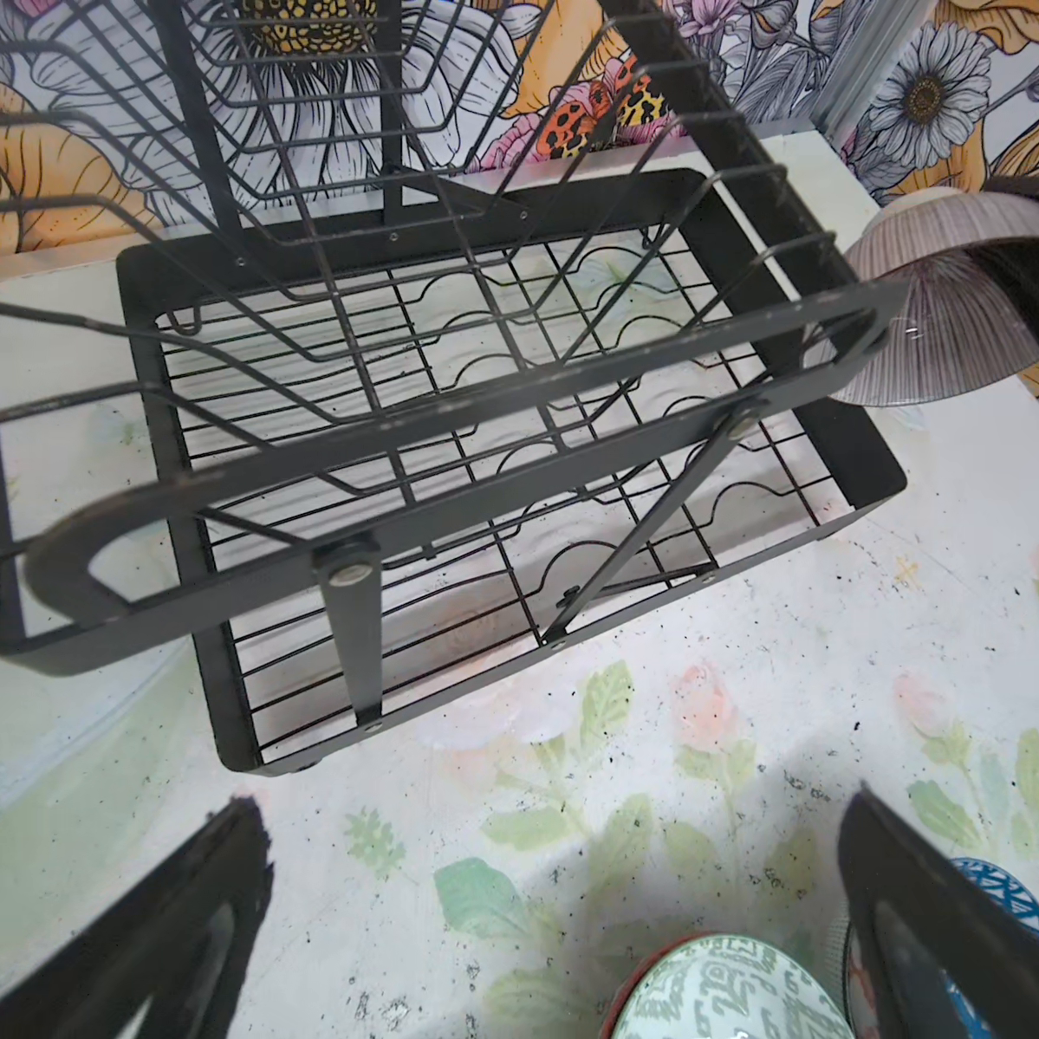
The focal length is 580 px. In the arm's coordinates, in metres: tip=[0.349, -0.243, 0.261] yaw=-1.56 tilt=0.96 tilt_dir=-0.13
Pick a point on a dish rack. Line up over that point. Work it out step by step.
Dish rack: at (482, 387)
Spot straight below the gripper: (459, 831)
Gap right in the picture ≈ -0.017 m (as if seen from straight overhead; perspective puts the point's pixel right of the landing spot)
Gap up in the picture ≈ 0.060 m
Picture right, in the arm's axes = (cos(yaw), sin(yaw)) = (cos(-1.56), sin(-1.56)) = (0.011, -1.000)
Picture up, in the arm's axes = (-sin(yaw), cos(yaw)) = (1.000, 0.011)
Move = gap right × picture right + gap up × picture up = -0.017 × (0.011, -1.000) + 0.060 × (1.000, 0.011) = (0.060, 0.018) m
New position = tip + move = (0.349, -0.243) + (0.060, 0.018) = (0.409, -0.225) m
Length of the move = √(0.060² + 0.018²) = 0.063 m
Lined up to begin with (within 0.02 m)? 0.063 ≥ 0.02, so no
